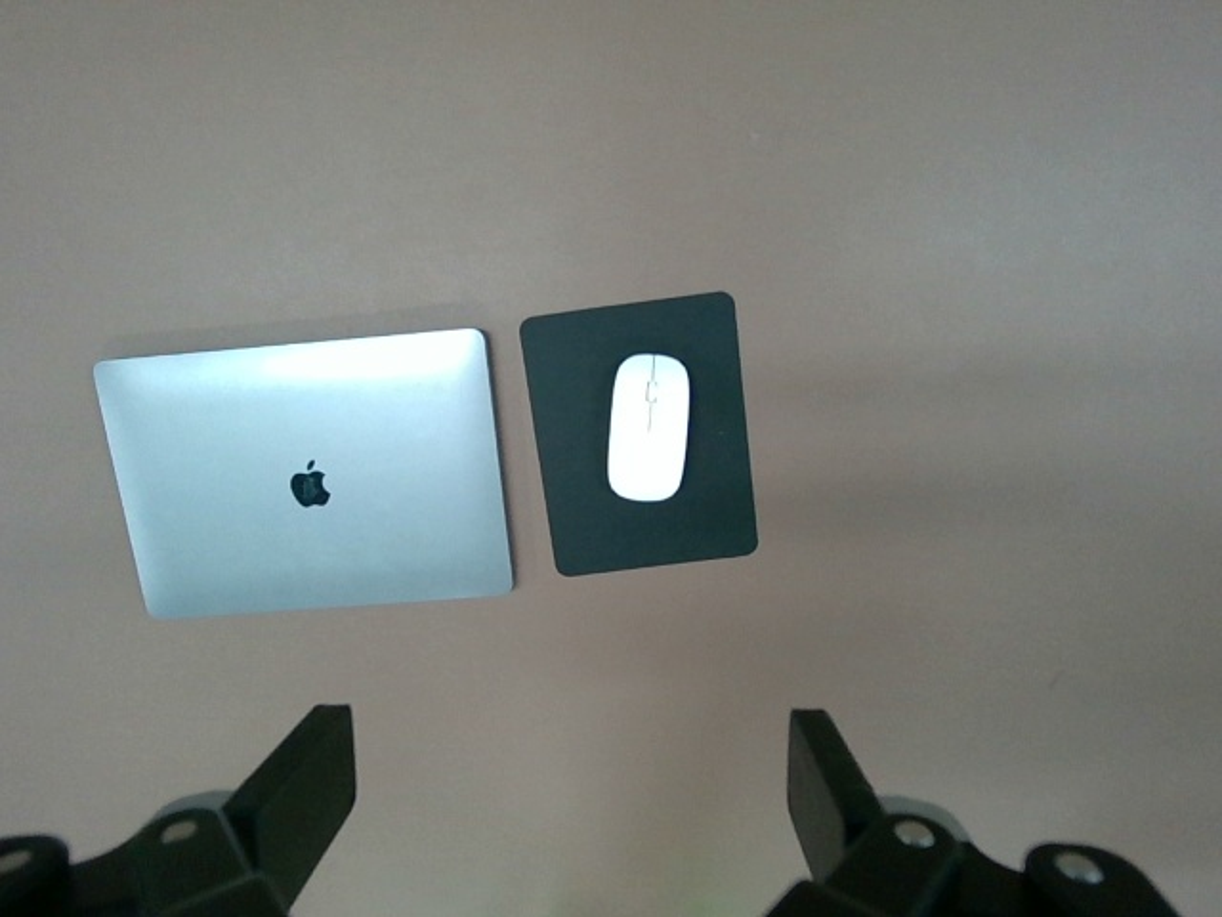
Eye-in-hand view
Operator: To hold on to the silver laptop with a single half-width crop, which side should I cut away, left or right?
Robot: Right
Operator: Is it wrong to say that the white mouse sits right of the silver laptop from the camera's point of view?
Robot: No
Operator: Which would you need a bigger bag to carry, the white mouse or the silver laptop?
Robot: The silver laptop
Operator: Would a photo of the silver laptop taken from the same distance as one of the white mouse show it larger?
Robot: Yes
